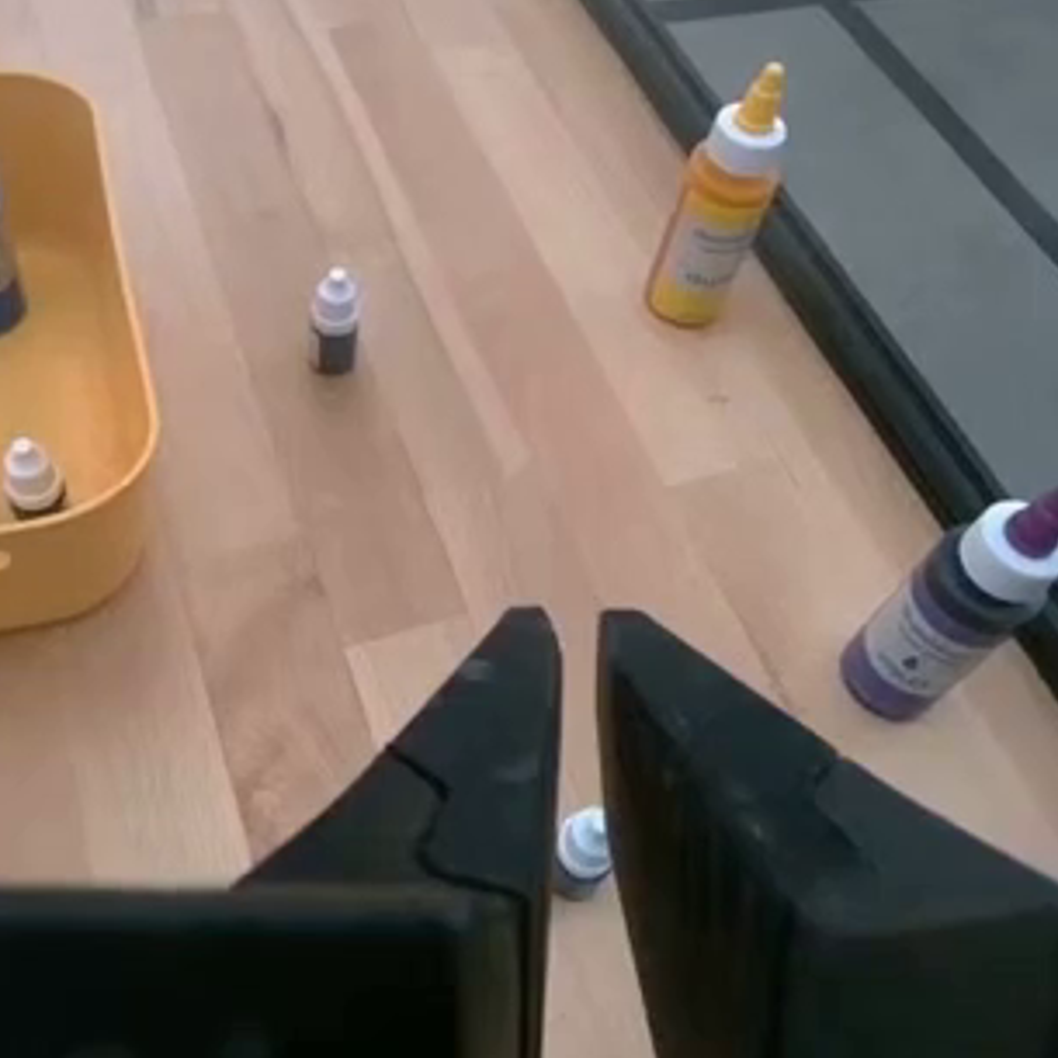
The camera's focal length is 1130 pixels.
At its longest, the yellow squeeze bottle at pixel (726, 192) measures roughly 11.3 centimetres.
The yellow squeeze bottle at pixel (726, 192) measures 3.4 centimetres across.
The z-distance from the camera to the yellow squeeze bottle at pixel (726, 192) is 43.6 centimetres.
